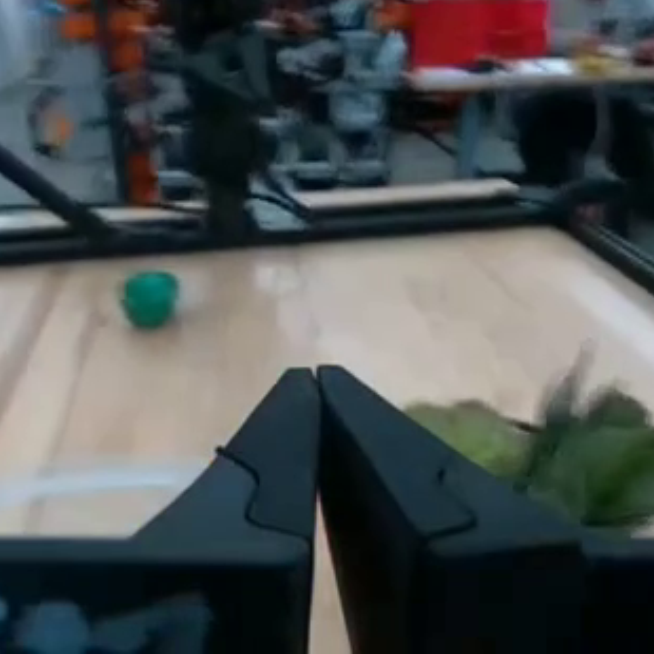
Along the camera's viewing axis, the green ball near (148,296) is 57.1 cm out.
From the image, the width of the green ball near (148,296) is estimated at 4.8 cm.
